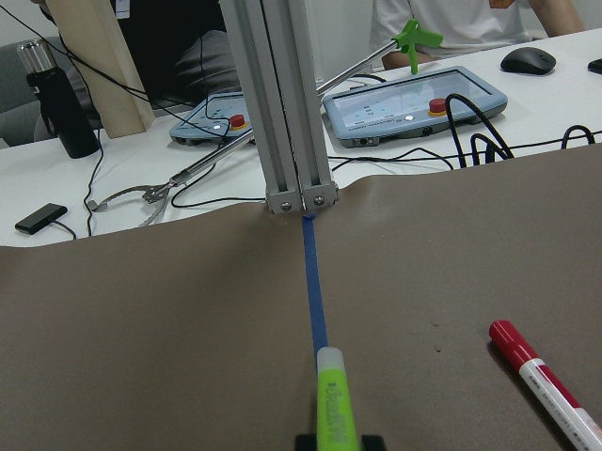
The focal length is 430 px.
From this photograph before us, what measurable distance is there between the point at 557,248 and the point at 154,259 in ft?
1.132

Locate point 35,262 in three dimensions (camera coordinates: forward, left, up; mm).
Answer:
(448, 275, -40)

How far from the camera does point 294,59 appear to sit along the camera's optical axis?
35.1cm

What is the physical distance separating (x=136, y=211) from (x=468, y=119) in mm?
584

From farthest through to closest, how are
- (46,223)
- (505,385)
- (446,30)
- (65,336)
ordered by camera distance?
(446,30), (46,223), (65,336), (505,385)

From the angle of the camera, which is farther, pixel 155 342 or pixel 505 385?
pixel 155 342

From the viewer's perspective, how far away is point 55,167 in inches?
37.31

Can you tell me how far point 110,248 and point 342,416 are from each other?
343mm

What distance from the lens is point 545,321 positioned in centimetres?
27.9

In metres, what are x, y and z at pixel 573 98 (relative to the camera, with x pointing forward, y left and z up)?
(0.769, -0.484, 0.224)

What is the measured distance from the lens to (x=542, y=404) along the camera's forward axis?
0.237 meters

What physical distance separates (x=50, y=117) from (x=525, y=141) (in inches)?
35.98

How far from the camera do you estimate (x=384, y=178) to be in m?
0.446

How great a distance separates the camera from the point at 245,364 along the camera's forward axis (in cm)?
29.5

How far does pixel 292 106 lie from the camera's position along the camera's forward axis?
1.222 ft

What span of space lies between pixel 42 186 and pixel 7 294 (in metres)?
0.543

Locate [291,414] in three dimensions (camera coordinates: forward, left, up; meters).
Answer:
(0.258, 0.006, -0.114)

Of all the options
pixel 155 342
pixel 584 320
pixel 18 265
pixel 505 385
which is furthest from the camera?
pixel 18 265

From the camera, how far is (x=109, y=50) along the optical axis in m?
0.929

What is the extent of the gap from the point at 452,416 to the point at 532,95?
2.461 ft

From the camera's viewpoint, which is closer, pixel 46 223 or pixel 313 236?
pixel 313 236

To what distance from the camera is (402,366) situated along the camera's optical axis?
0.272 m

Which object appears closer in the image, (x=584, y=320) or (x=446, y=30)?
(x=584, y=320)
